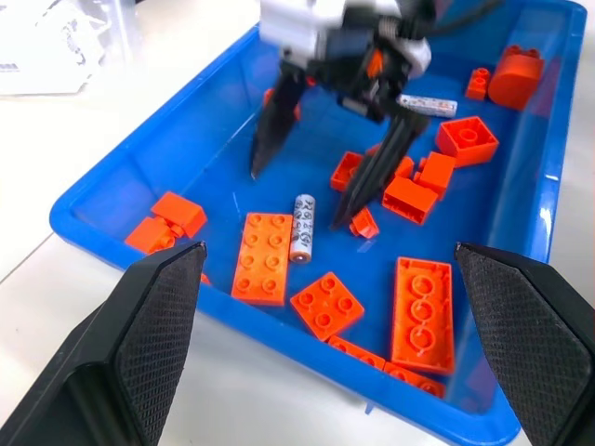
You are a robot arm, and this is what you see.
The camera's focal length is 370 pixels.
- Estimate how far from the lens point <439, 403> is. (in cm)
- approx. 12.5 cm
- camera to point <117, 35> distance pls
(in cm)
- approx. 32.0 cm
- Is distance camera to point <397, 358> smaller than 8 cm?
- no
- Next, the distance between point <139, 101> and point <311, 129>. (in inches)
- approx. 6.6 in
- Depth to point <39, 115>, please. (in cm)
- approx. 33.0 cm
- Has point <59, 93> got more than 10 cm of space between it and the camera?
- yes
